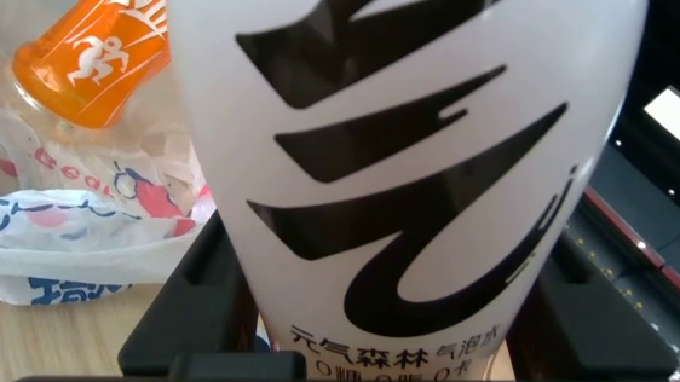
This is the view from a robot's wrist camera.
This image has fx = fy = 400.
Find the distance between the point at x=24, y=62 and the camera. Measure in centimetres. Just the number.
24.7
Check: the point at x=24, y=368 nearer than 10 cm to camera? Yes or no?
No
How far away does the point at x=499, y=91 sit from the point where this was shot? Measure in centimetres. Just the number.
4.7
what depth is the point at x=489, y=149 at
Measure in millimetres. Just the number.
50
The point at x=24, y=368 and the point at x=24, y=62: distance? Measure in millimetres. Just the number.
188
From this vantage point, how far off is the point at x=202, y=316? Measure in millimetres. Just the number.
73
